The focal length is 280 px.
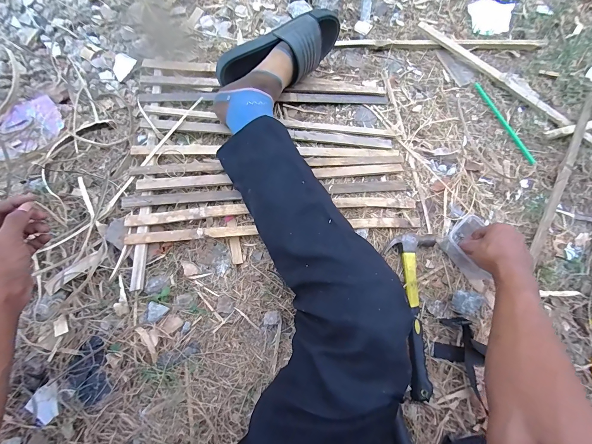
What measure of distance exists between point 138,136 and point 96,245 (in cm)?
23.2

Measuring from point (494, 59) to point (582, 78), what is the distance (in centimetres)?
21.1

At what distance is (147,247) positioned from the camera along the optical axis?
46.9 centimetres

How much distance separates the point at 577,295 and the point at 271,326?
0.55m

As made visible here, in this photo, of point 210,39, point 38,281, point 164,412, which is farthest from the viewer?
point 210,39

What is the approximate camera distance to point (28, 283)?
0.35 metres

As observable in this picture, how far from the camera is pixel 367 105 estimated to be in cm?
59.8

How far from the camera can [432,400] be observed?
448 millimetres

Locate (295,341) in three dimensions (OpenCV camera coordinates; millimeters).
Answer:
(0, 152, 351)

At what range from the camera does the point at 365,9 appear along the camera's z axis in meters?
0.70

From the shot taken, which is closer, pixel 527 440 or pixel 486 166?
pixel 527 440

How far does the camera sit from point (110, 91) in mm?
593

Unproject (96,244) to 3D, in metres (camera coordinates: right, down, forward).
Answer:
(-0.343, 0.039, 0.476)

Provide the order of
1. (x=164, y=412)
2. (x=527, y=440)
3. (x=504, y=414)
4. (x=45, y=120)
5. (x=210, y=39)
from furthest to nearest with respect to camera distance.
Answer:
(x=210, y=39)
(x=45, y=120)
(x=164, y=412)
(x=504, y=414)
(x=527, y=440)

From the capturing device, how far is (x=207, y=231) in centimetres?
47.0

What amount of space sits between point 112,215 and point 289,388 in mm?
421

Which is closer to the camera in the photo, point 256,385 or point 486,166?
point 256,385

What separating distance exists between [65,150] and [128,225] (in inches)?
8.65

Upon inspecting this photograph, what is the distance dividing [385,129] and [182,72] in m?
0.45

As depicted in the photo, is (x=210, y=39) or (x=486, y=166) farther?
(x=210, y=39)

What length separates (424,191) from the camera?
1.789 ft

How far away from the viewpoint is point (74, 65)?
0.58m

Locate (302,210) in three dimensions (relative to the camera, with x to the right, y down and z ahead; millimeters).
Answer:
(10, -17, 393)
